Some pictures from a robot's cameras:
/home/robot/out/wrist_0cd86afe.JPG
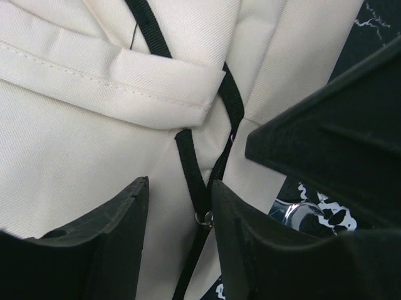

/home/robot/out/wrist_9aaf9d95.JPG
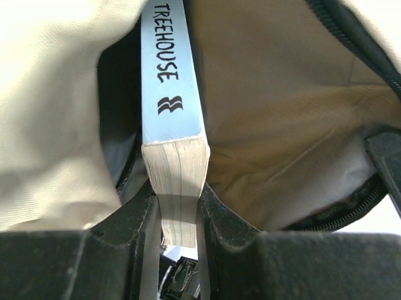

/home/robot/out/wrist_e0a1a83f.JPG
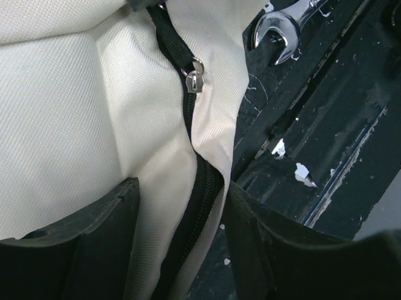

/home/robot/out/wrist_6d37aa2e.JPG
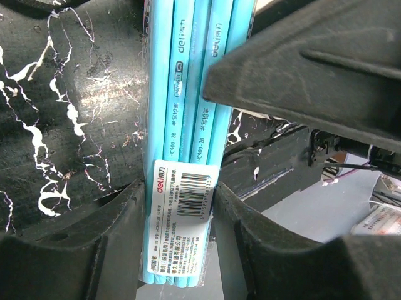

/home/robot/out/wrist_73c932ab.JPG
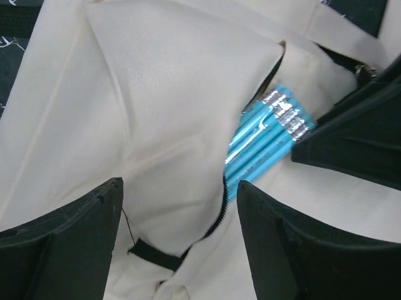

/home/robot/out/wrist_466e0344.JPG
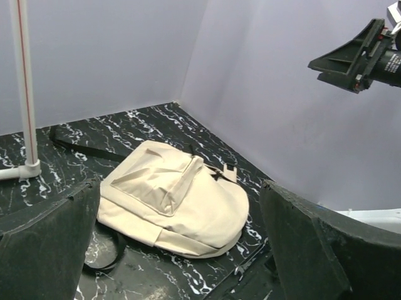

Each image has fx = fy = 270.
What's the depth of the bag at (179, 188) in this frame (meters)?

0.701

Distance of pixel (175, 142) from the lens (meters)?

1.005

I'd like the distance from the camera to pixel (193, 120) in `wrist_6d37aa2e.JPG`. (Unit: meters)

0.117

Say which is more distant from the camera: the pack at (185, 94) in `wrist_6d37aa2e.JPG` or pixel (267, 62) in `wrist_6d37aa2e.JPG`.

pack at (185, 94) in `wrist_6d37aa2e.JPG`

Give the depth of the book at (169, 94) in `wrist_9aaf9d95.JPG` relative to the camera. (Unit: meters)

0.096

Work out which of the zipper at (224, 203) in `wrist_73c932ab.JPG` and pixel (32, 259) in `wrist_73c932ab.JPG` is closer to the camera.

pixel (32, 259) in `wrist_73c932ab.JPG`

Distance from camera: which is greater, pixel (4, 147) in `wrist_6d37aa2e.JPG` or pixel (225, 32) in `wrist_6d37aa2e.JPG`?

pixel (4, 147) in `wrist_6d37aa2e.JPG`

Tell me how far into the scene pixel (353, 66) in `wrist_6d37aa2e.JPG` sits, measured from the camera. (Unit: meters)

0.092

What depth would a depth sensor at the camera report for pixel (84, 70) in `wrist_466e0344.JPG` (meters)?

0.849

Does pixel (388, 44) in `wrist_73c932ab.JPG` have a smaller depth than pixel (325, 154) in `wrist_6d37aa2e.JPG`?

Yep.

